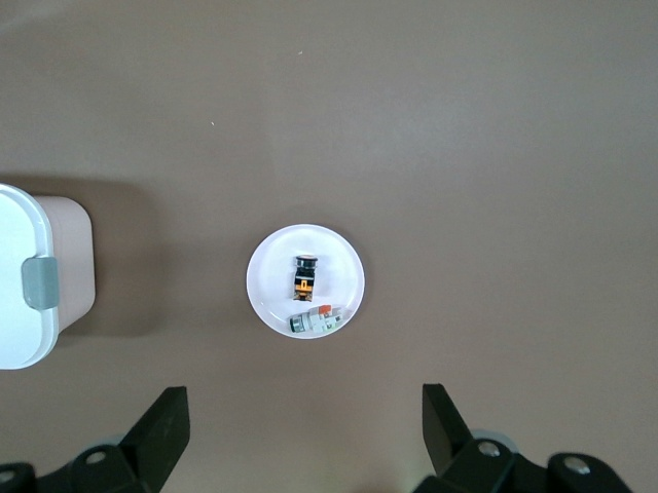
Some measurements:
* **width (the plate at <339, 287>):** 7.2 inches
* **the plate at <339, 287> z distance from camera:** 24.9 inches
